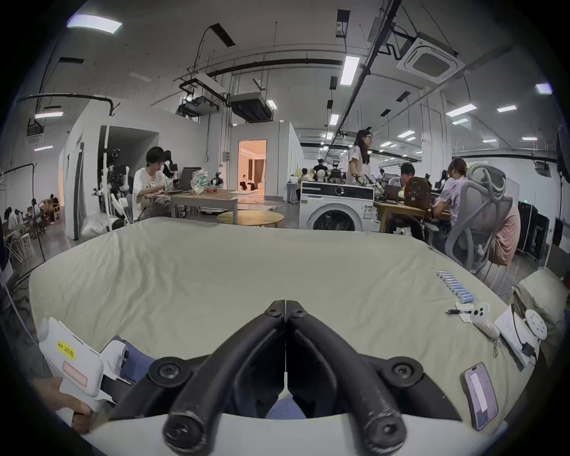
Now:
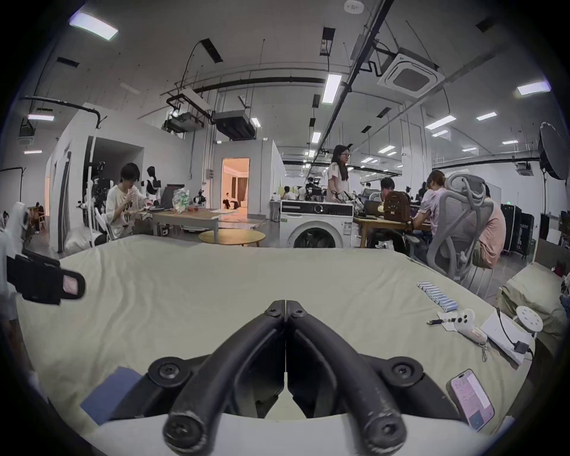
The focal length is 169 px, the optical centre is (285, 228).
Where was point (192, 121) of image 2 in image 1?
[206, 105]
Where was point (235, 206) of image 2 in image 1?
[252, 188]
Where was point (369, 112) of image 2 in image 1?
[388, 95]
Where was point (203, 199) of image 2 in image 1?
[220, 181]
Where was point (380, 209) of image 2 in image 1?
[401, 194]
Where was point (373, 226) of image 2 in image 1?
[393, 211]
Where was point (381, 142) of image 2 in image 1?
[400, 127]
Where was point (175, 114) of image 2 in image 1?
[189, 98]
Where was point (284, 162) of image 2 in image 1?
[301, 144]
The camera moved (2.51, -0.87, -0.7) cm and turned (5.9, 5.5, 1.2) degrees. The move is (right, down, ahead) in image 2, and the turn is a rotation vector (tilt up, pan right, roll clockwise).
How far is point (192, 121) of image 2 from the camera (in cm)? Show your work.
Match in image 1: (206, 105)
Lens distortion: too large to triangulate
Depth by eye: about 427.7 cm
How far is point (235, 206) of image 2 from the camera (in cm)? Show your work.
Match in image 1: (252, 188)
Lens distortion: small
Corrected for the turn = (252, 188) rotated by (-5.9, -5.5, -1.2) degrees = (235, 206)
Parallax in x = 235 - 235 = 0 px, too small to triangulate
Depth by eye: about 609.0 cm
